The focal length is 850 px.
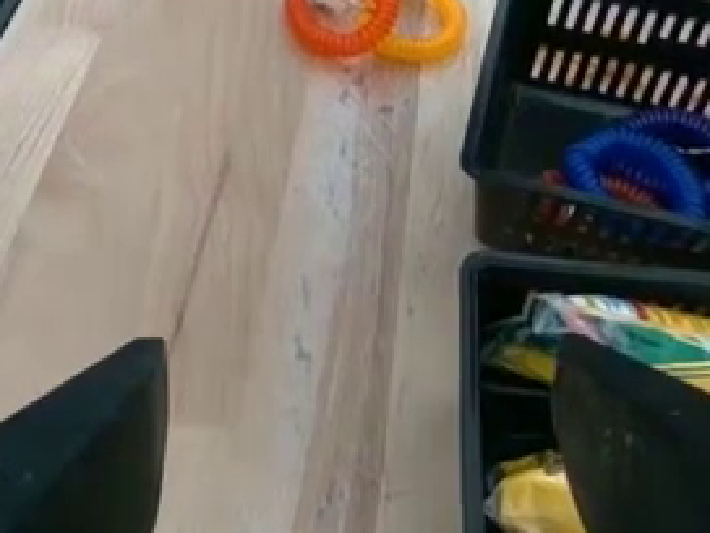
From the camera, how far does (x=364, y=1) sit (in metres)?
0.38

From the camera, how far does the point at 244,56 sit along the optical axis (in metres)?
0.36

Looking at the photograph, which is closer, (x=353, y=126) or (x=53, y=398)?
(x=53, y=398)

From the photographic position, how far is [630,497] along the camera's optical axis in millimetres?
91

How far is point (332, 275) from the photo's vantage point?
0.30m

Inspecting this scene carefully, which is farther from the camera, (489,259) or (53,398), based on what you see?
(489,259)

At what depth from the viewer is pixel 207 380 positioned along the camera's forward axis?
0.27 m

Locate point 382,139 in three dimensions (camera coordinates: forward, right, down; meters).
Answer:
(0.339, 0.010, -0.051)

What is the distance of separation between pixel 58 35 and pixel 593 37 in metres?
0.23

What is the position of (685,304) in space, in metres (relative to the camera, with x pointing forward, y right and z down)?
(0.250, 0.093, 0.010)

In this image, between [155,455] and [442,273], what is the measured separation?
0.22 m

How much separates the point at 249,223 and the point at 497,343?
0.370 ft

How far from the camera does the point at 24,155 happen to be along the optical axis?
0.32 meters

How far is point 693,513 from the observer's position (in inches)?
3.16

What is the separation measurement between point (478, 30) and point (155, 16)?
146mm

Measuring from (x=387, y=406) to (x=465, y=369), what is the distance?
0.06 meters

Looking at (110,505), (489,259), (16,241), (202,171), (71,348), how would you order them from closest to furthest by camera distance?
(110,505) → (489,259) → (71,348) → (16,241) → (202,171)

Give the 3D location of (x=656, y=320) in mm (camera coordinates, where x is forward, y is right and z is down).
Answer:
(234, 79, 14)

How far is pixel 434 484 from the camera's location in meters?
0.26

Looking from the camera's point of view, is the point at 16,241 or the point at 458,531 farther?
the point at 16,241

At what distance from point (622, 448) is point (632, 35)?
0.900 ft

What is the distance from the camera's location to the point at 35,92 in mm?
338

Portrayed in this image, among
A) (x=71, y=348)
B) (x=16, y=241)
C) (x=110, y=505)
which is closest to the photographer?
(x=110, y=505)
